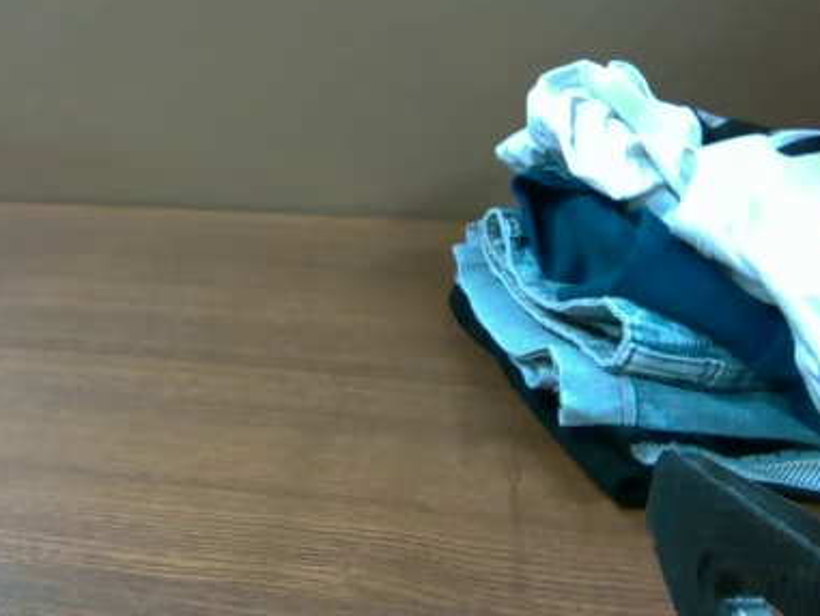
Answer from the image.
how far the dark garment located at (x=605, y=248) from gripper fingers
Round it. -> About 32 cm from the dark garment located at (x=605, y=248).
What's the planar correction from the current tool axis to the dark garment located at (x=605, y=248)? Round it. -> Aligning the claw with the dark garment located at (x=605, y=248) in the gripper's own frame takes 15 cm to the right and 10 cm down.
